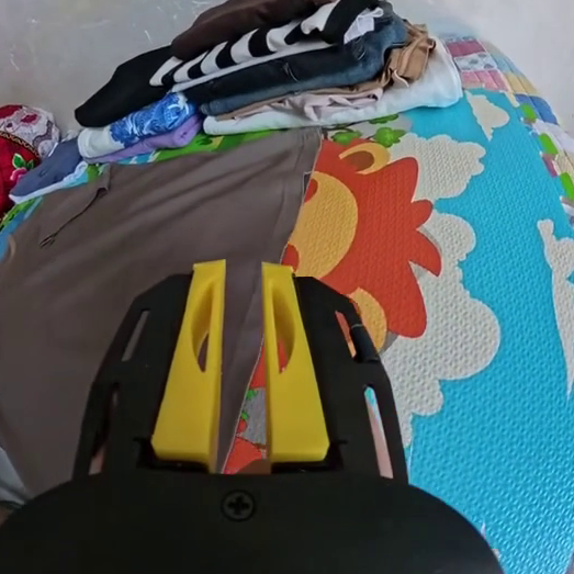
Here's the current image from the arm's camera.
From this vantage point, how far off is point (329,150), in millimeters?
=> 505 millimeters
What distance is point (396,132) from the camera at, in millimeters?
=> 482 millimeters
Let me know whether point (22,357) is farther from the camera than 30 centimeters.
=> yes
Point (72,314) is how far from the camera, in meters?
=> 0.472 meters
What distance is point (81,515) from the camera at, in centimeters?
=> 3.9 centimeters
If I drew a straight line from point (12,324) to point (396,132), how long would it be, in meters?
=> 0.899 meters
